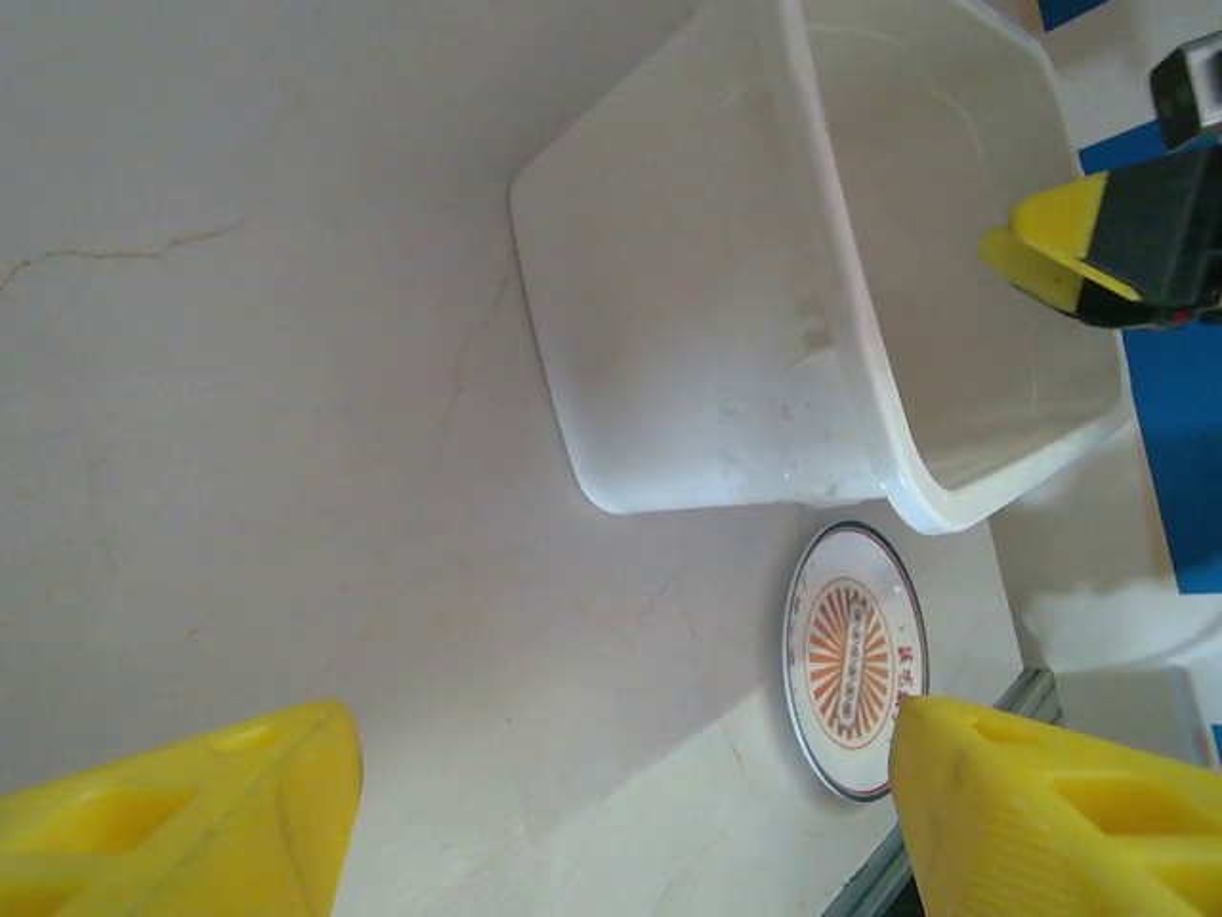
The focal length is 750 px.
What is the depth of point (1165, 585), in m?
0.70
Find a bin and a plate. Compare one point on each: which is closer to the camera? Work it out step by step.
Bin: pixel (774, 323), depth: about 26.1 cm
Plate: pixel (854, 625), depth: about 51.8 cm
Compare the depths: 26.1 < 51.8
Closer: bin
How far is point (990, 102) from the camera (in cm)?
44.1
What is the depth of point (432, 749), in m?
0.30
